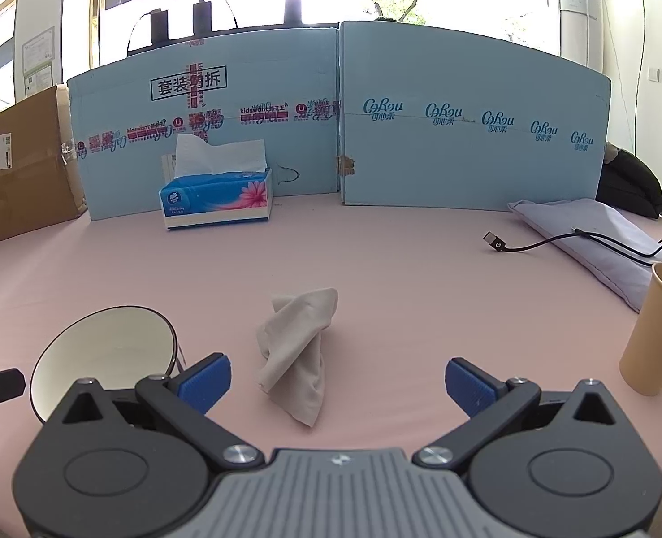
Of the point at [261, 81] and the point at [329, 156], nearest the camera position is the point at [261, 81].
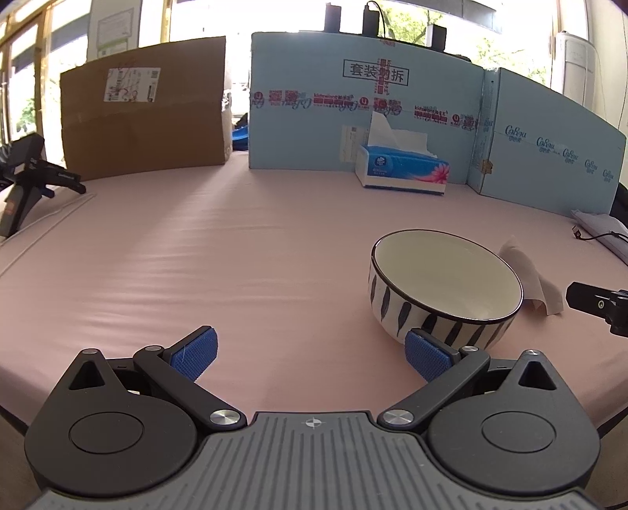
Of the point at [202, 58] and the point at [490, 387], nearest the camera position is the point at [490, 387].
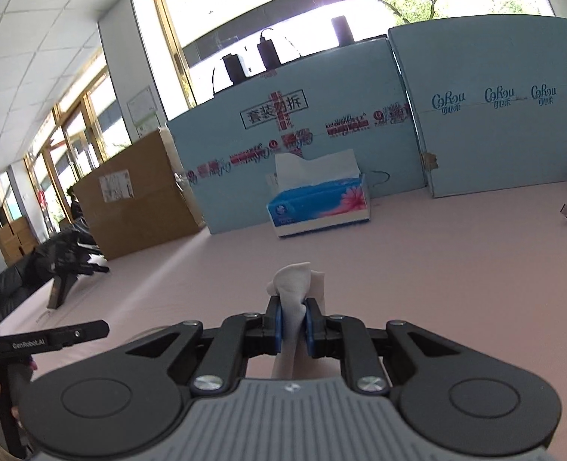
Of the point at [89, 334] and the point at [356, 9], nearest the camera position is the point at [89, 334].
